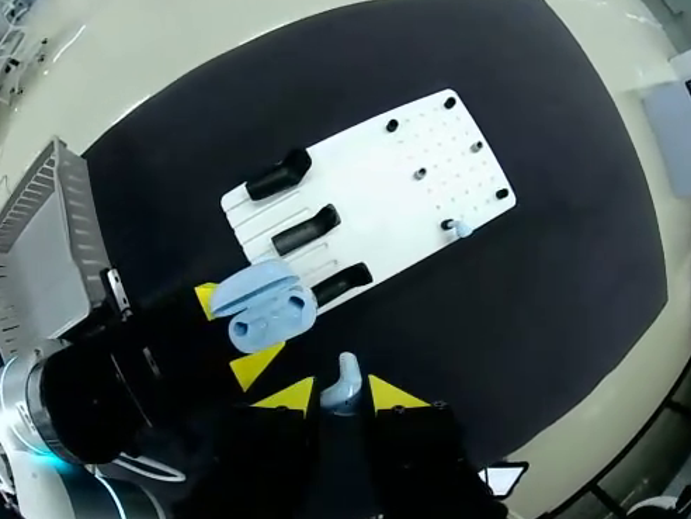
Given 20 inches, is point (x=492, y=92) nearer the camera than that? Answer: yes
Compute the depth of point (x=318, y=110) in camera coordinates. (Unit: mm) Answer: 298 millimetres
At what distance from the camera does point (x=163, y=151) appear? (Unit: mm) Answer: 293 millimetres
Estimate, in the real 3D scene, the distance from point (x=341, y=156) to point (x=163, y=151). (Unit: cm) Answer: 21.6 centimetres
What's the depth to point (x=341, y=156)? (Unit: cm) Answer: 29.4 centimetres
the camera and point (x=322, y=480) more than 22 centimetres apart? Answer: yes
